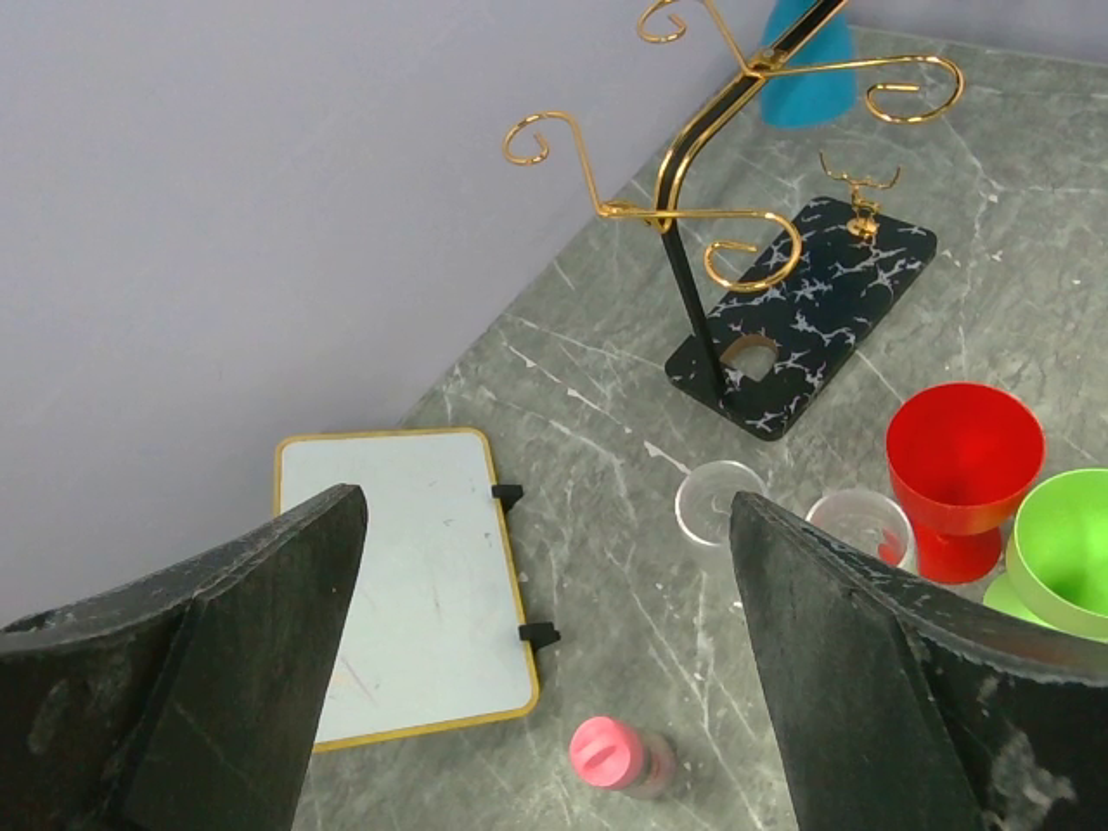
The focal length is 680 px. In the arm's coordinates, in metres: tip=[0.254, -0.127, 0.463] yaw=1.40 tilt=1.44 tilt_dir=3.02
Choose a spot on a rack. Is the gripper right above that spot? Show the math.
Rack: pixel (767, 64)
Where the gripper would land: (783, 743)
Error right in the image ≈ 0.084 m (measured parallel to the ground, though from here the point appears left of the landing spot)
Error up in the image ≈ 0.381 m
Image right, in the arm's axes = (cos(yaw), sin(yaw)) = (cos(1.40), sin(1.40)) = (0.170, 0.985)
Image up, in the arm's axes = (-sin(yaw), cos(yaw)) = (-0.985, 0.170)
Move = error right · image right + error up · image up = 0.084 · (0.170, 0.985) + 0.381 · (-0.985, 0.170) = (-0.361, 0.148) m
New position = tip + move = (0.254, -0.127) + (-0.361, 0.148) = (-0.107, 0.021) m
Distance to move = √((-0.361)² + 0.148²) = 0.390 m
Lined up (within 0.02 m)? 0.390 ≥ 0.02, so no
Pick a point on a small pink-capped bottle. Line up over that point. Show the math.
Small pink-capped bottle: pixel (625, 760)
Where the gripper would land: (783, 743)
Error right in the image ≈ -0.086 m
Error up in the image ≈ -0.020 m
Image right, in the arm's axes = (cos(yaw), sin(yaw)) = (cos(1.40), sin(1.40)) = (0.170, 0.985)
Image up, in the arm's axes = (-sin(yaw), cos(yaw)) = (-0.985, 0.170)
Move = error right · image right + error up · image up = -0.086 · (0.170, 0.985) + (-0.020) · (-0.985, 0.170) = (0.005, -0.088) m
New position = tip + move = (0.254, -0.127) + (0.005, -0.088) = (0.259, -0.215) m
Distance to move = √(0.005² + (-0.088)²) = 0.088 m
Already lined up (within 0.02 m)? 0.088 ≥ 0.02, so no
